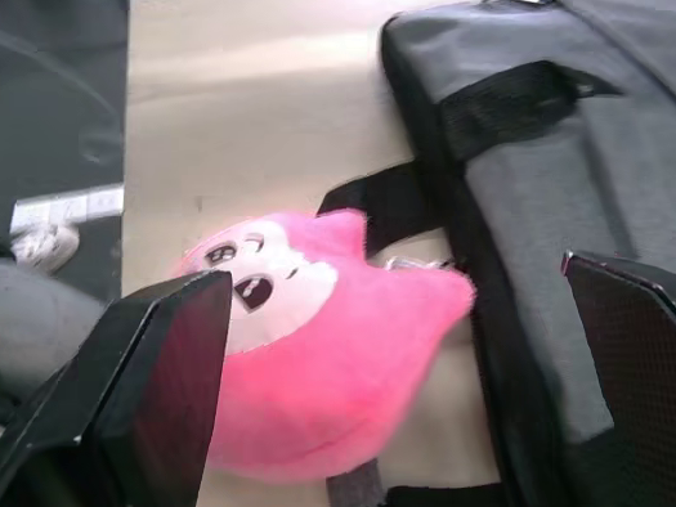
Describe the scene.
A pink plush toy with a pale face lies on a tan surface between the dark jaws of a gripper. Next to it is a grey fabric bag with black trim and straps. A dark area with a white strip is visible at the left.
How much farther from the viewer is pixel x=138, y=67 than the plush at x=321, y=341?
6.3 in
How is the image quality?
The image is somewhat soft and blurry, with a bright, washed-out patch on the surface near the top.
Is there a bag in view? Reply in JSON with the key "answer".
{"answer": "yes"}
